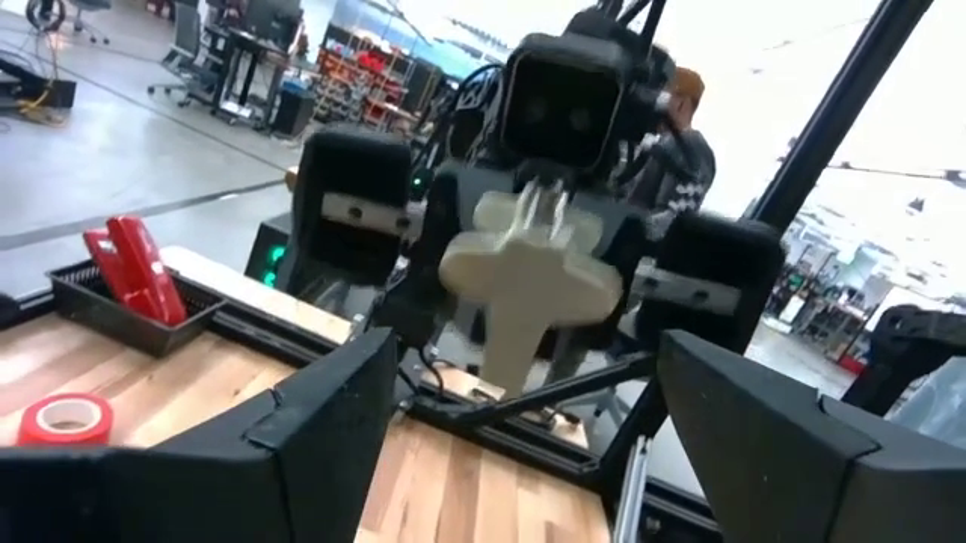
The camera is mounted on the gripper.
Does the hand's line of travel pass the remover at [529, 279] at a distance of 3.5 centimeters or less?
Options: No | Yes
Answer:
Yes
What is the projected distance from the fingertips to the remover at [529, 279] along the approach direction?
Answer:
1.0 centimeters
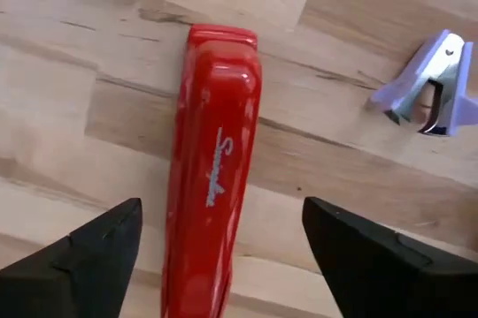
What is the projected distance from the fingertips to the long narrow stapler at [209, 168] along the approach direction?
Answer:
1.6 centimeters
